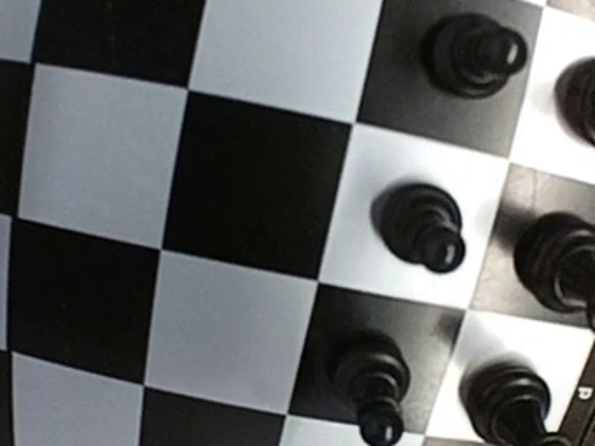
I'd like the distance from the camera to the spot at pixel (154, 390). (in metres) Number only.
0.122

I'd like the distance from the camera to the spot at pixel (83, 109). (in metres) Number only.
0.107

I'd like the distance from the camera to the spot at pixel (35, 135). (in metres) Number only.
0.109

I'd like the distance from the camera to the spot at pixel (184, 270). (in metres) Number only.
0.115

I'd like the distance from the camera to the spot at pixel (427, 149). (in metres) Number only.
0.109

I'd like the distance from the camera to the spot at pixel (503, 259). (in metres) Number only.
0.115

